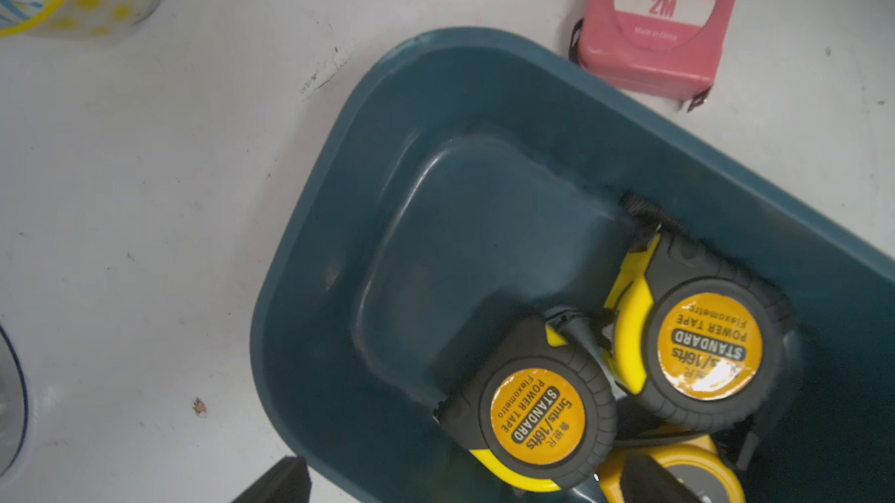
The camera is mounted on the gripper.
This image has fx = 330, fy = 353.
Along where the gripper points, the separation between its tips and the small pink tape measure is 11.2 centimetres.
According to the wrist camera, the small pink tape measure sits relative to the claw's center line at 11.2 centimetres up.
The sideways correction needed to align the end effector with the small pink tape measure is 9.2 centimetres to the right.
